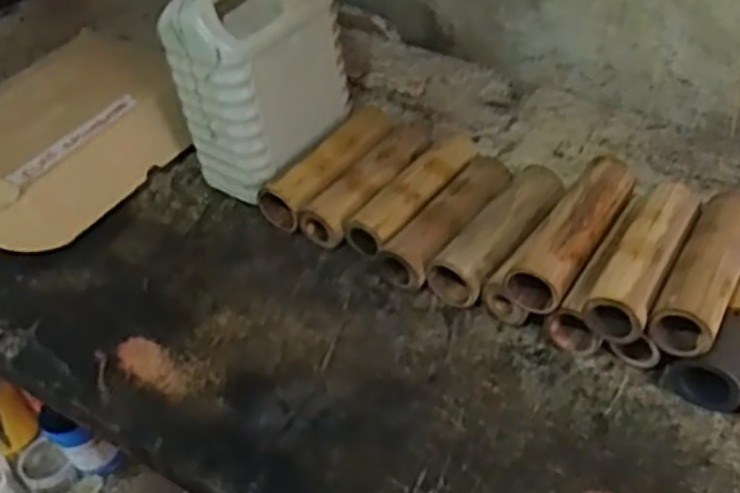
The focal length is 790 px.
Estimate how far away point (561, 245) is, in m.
0.696
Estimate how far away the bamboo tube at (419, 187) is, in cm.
84.0
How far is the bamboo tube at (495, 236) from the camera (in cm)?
79.1
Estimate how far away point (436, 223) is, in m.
0.783
